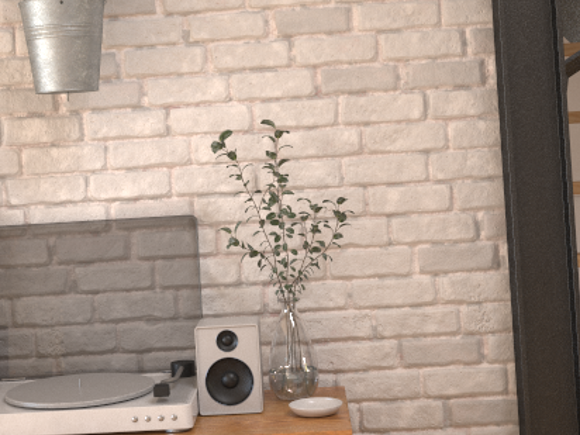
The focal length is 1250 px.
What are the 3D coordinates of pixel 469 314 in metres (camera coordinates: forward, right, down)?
(2.93, 0.41, 0.22)

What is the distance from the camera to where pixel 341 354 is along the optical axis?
9.64 ft

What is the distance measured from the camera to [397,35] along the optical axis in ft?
9.48

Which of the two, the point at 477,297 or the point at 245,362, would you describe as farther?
the point at 477,297

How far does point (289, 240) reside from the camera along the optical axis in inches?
115

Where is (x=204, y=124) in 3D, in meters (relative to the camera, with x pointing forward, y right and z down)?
(2.91, -0.20, -0.22)

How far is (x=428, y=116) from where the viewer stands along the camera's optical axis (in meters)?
2.90

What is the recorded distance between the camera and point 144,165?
2.91 meters

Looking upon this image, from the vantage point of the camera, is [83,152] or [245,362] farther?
[83,152]

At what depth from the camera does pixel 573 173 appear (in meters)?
7.62

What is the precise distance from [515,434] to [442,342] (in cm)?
27

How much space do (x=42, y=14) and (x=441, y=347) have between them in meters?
1.18

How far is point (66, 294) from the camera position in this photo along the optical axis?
2911 millimetres

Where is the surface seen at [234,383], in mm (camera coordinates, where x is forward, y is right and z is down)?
(2679, -119, 351)

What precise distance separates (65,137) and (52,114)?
0.20 feet

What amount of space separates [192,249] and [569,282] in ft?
2.83

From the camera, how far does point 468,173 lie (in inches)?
114

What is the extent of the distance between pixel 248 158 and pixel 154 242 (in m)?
0.30

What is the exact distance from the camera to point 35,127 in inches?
115

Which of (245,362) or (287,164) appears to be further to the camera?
(287,164)

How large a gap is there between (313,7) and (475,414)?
39.9 inches
